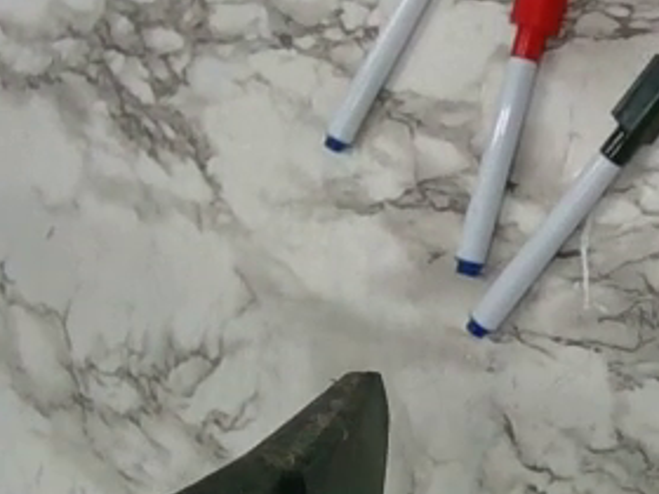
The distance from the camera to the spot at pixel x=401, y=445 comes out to 0.345 m.
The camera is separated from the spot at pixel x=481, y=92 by 0.340 m.
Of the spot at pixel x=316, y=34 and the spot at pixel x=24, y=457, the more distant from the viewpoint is the spot at pixel x=24, y=457.
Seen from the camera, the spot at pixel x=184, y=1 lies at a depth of 0.445 m.
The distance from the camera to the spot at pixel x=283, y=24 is 0.405 m.
